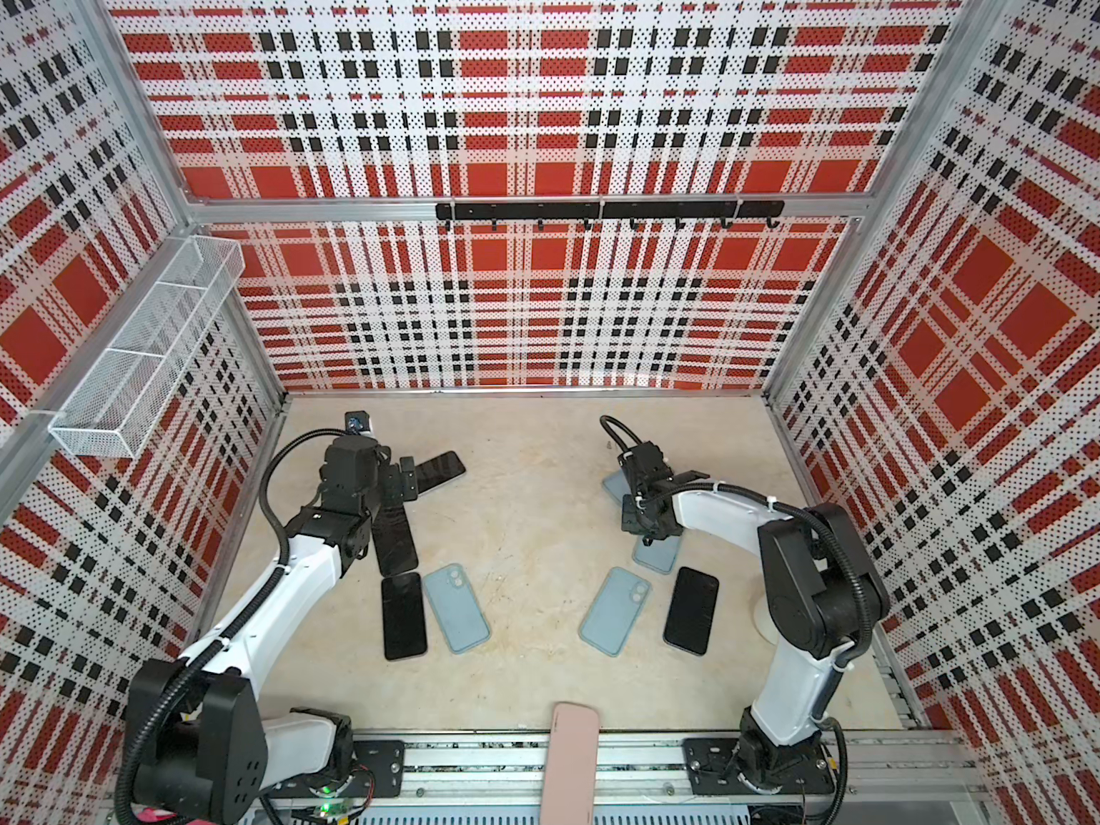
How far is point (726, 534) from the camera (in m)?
0.62
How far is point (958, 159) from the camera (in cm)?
77.0
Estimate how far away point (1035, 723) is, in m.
0.66
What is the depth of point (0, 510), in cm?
55.9
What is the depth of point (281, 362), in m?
1.20
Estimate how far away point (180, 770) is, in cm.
41.5
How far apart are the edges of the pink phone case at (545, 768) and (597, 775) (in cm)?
7.3
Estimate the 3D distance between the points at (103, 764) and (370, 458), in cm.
58.6
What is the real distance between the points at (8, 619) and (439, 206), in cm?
81.1
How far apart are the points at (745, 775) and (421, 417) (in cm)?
88.7
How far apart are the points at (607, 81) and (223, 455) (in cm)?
95.8
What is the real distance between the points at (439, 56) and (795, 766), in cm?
108.7
